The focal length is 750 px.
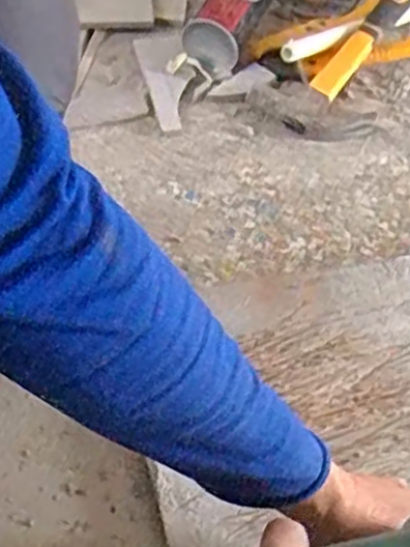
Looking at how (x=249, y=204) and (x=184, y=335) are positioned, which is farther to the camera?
(x=249, y=204)

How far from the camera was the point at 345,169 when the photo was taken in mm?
793

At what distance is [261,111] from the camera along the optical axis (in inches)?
32.43

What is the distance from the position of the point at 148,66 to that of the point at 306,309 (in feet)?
1.177

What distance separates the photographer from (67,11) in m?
0.360

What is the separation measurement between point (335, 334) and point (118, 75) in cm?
40.2

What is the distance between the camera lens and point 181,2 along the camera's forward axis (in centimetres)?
94.3

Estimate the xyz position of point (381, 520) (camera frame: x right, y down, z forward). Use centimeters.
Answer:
(10.4, 14.5, 43.0)

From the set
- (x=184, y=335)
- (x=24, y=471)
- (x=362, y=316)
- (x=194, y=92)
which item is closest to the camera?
(x=184, y=335)

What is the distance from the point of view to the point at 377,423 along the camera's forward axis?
1.991 feet

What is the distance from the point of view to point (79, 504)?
1.892ft

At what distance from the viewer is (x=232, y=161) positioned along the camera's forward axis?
79.5 cm

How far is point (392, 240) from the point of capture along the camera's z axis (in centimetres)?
74.7

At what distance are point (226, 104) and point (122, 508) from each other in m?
0.459

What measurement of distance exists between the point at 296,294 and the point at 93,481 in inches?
9.57

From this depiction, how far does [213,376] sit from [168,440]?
1.57 inches

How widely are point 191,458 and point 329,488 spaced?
89mm

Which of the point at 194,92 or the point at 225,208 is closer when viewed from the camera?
the point at 225,208

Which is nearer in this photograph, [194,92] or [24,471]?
[24,471]

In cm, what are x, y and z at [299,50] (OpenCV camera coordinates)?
(10.5, -24.7, 85.4)

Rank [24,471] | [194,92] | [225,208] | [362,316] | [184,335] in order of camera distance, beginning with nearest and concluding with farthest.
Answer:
[184,335]
[24,471]
[362,316]
[225,208]
[194,92]

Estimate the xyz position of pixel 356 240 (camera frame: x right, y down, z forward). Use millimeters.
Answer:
(150, -31, 744)

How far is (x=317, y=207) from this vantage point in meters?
0.762
